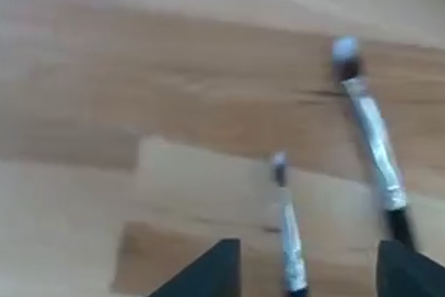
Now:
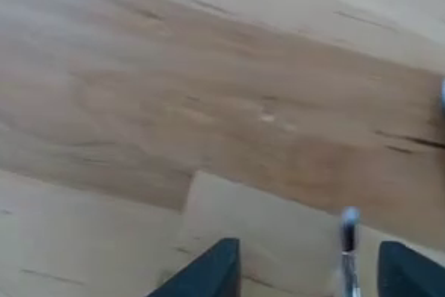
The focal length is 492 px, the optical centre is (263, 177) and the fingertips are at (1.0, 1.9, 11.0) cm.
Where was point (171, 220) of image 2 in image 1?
[126, 180]
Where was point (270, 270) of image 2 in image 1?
[214, 210]
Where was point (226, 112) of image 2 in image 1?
[159, 86]
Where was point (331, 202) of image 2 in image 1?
[256, 149]
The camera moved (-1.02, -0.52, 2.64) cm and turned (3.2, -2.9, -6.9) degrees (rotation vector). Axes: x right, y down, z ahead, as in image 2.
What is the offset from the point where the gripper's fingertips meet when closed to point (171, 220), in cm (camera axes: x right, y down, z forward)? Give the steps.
Same point in image 1: (126, 180)
Lens distortion: small
With the camera's turn undone = (126, 180) rotated by (-3.2, 2.9, 6.9) degrees = (151, 192)
Disparity in y = 192 - 220 = -28 px
Pixels from centre = 192 - 177 = 15 px
Depth = (focal length * move down - pixels from centre * move ahead) / disparity = (492 * (-0.52) - 15 * 2.64) / (-28) = (-255.84 - 39.6) / (-28) = -295.44 / (-28) = 10.6 cm
Right of the camera = (x - centre x) * depth / focal length = (171 - 263) * 10.6 / 492 = -2.0 cm
Down from the camera = (y - centre y) * depth / focal length = (220 - 177) * 10.6 / 492 = 0.9 cm
Offset = (right, down, depth) - fingertips = (-2.0, 0.9, 10.6) - (1.0, 1.9, 11.0) = (-3.0, -1.0, -0.4) cm
Between the fingers? maybe
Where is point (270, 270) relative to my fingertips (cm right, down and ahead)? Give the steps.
Same point in image 1: (214, 210)
Lens distortion: small
With the camera's turn undone = (214, 210) rotated by (-3.2, 2.9, 6.9) degrees = (234, 233)
Disparity in y = 233 - 270 = -37 px
Pixels from centre = 233 - 177 = 56 px
Depth = (focal length * move down - pixels from centre * move ahead) / disparity = (492 * (-0.52) - 56 * 2.64) / (-37) = (-255.84 - 147.84) / (-37) = -403.68 / (-37) = 10.9 cm
Right of the camera = (x - centre x) * depth / focal length = (270 - 263) * 10.9 / 492 = 0.2 cm
Down from the camera = (y - centre y) * depth / focal length = (270 - 177) * 10.9 / 492 = 2.1 cm
Offset = (right, down, depth) - fingertips = (0.2, 2.1, 10.9) - (1.0, 1.9, 11.0) = (-0.8, 0.2, -0.1) cm
Between the fingers? yes
